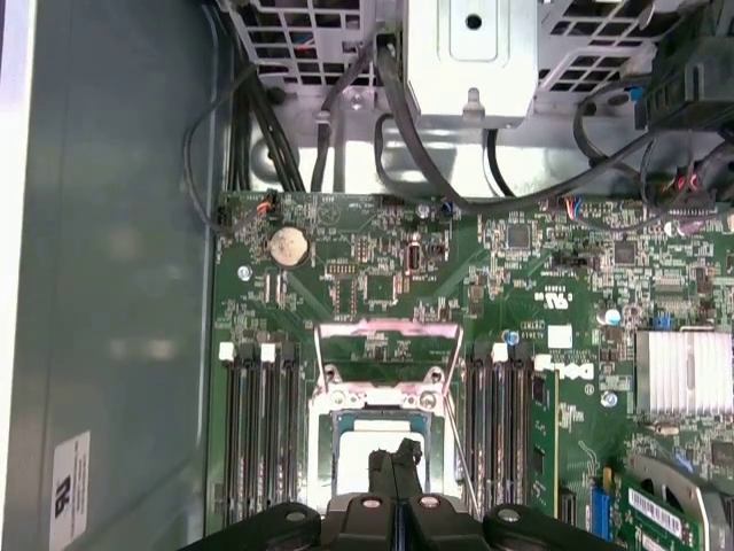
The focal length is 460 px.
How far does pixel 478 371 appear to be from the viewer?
23.9 centimetres

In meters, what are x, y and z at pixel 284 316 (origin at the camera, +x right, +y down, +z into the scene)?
(-0.043, 0.018, 0.244)

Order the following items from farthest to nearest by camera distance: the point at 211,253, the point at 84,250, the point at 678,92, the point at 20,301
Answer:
the point at 211,253
the point at 678,92
the point at 84,250
the point at 20,301

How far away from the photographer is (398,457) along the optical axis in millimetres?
151

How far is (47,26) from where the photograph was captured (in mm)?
117

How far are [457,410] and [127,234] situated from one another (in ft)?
0.58

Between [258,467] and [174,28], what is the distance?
0.699 feet

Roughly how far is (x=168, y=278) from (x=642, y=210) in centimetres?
24.7

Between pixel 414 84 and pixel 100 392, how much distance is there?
0.15m

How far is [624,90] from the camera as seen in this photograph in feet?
0.84

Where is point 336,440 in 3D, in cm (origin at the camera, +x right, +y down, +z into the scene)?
(-1.5, 8.2, 23.5)

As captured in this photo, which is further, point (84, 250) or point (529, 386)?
point (529, 386)

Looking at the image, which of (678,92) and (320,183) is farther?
(320,183)

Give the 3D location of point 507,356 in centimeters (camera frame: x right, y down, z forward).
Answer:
(7.1, 3.7, 22.7)

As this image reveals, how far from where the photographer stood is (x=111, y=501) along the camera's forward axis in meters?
0.15

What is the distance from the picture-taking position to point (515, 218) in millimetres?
248

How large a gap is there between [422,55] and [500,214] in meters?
0.11

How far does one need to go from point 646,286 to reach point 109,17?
27.2 centimetres

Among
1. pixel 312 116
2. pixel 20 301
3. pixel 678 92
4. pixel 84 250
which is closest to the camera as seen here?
pixel 20 301

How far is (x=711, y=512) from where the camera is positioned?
0.17m

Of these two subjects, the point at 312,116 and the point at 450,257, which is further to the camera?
the point at 312,116

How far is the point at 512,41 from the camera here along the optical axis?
16.8cm

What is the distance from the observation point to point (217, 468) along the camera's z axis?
23.7 centimetres
